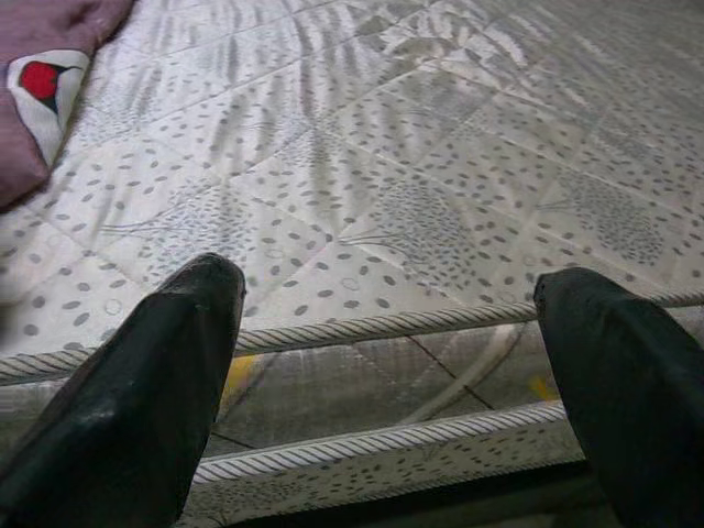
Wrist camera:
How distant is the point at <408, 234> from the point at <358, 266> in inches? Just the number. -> 1.9
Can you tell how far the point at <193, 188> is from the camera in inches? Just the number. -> 12.4
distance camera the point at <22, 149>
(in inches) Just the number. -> 11.6
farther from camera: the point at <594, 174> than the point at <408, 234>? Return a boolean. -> true
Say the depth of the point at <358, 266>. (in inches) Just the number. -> 11.0
